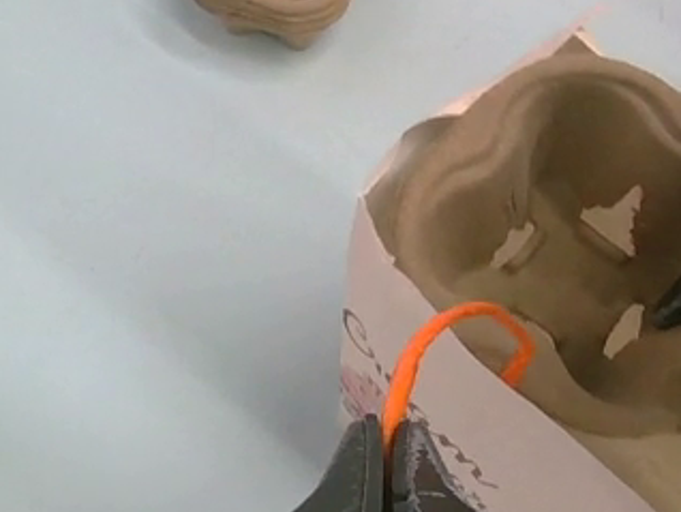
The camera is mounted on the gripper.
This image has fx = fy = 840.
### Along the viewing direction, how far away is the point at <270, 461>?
18.0 in

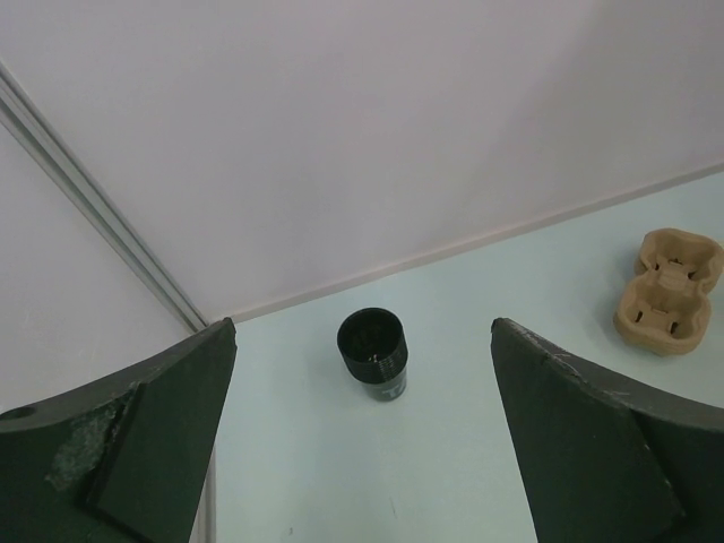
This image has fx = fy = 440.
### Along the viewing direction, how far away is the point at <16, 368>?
16.6 in

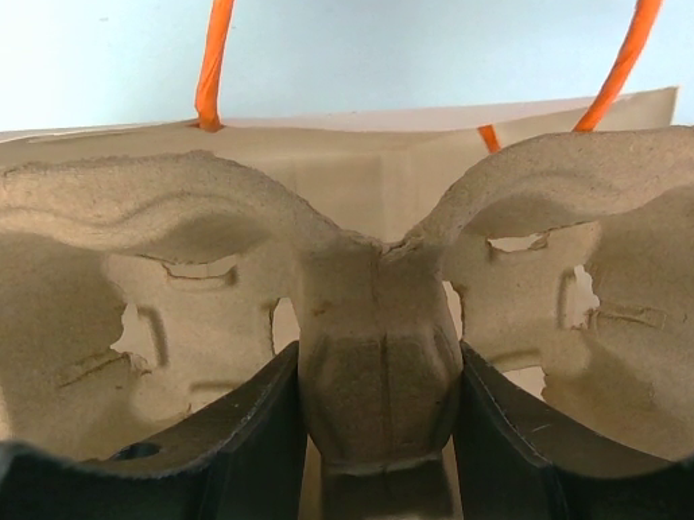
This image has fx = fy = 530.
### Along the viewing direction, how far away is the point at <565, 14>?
17.3 in

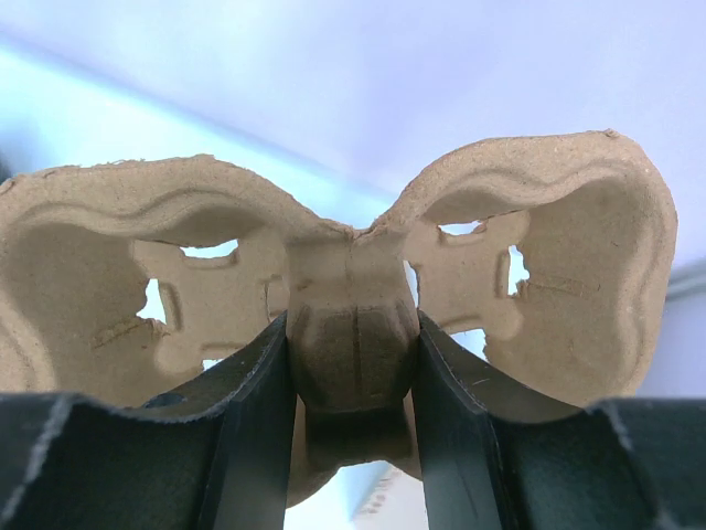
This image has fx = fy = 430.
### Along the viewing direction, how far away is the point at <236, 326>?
6.3 in

